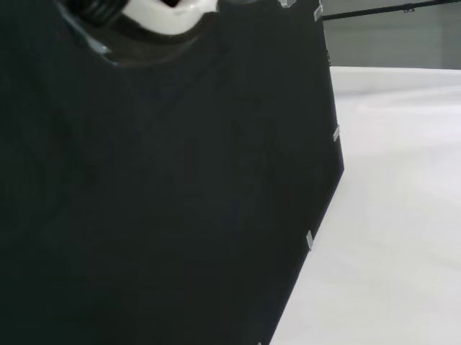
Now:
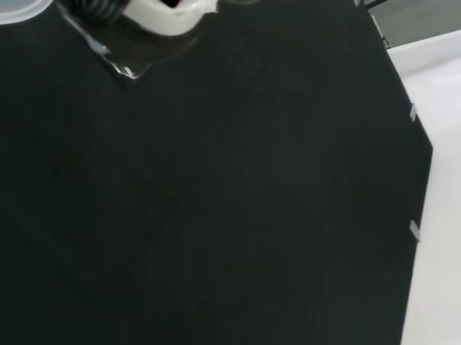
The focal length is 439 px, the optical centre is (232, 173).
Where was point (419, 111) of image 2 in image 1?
[341, 133]
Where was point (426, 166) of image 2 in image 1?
[333, 184]
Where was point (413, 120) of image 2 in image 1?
[334, 140]
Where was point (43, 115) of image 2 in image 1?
out of view
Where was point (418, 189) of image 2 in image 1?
[321, 203]
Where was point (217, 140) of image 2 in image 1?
[156, 116]
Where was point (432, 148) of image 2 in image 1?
[343, 169]
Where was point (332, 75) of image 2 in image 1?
[277, 79]
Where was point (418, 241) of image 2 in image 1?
[309, 249]
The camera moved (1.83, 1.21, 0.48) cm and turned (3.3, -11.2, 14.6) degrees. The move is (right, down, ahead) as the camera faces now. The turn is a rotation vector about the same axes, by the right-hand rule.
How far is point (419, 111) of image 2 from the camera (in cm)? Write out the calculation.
Same point in image 1: (341, 133)
Lens distortion: small
Corrected for the turn = (341, 133) rotated by (-3.3, 11.2, -14.6) degrees = (424, 117)
Shift in y = 117 - 111 = 6 px, too small to triangulate
Depth by eye ≈ 112.4 cm
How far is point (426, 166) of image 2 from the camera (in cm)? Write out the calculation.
Same point in image 1: (333, 184)
Lens distortion: small
Corrected for the turn = (333, 184) rotated by (-3.3, 11.2, -14.6) degrees = (431, 172)
Shift in y = 172 - 166 = 6 px, too small to triangulate
Depth by eye ≈ 96.6 cm
